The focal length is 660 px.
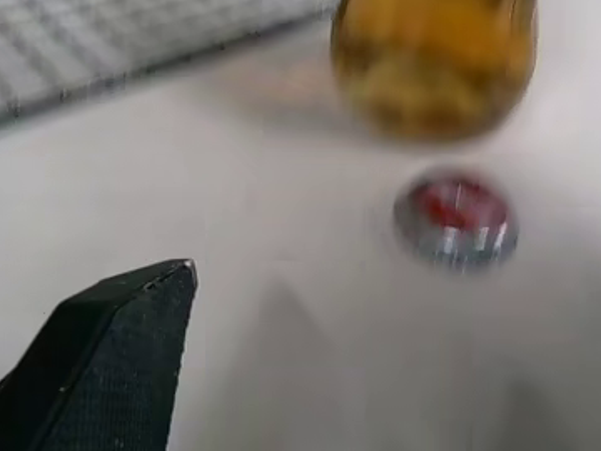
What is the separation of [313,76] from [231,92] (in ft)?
0.08

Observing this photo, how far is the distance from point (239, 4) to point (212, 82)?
0.156ft

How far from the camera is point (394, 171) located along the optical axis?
0.15m

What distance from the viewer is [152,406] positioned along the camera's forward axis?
0.09 m

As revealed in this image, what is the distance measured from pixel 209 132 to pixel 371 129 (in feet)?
0.13

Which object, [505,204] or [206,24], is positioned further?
[206,24]

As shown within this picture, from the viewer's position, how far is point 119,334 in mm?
77

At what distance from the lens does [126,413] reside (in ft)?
0.25

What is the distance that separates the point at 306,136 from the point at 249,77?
1.18 inches

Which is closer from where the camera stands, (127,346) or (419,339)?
(127,346)

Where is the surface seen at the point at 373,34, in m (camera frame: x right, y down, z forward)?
(0.018, -0.048, 0.164)

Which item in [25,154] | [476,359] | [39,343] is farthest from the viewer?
[25,154]

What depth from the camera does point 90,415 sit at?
0.07m

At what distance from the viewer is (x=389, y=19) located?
0.520 ft

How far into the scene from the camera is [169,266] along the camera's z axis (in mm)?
101

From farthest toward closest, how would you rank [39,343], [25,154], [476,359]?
[25,154] → [476,359] → [39,343]

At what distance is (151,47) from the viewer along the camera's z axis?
19.3 centimetres

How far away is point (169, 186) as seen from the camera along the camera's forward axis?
0.15m

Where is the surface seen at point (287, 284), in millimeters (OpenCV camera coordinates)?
(-2, 12, 130)

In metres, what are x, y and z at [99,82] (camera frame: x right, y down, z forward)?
(-0.052, -0.037, 0.179)

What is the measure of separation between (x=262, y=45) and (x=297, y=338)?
4.15 inches

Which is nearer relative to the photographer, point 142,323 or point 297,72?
point 142,323

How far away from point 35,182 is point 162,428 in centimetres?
8.0
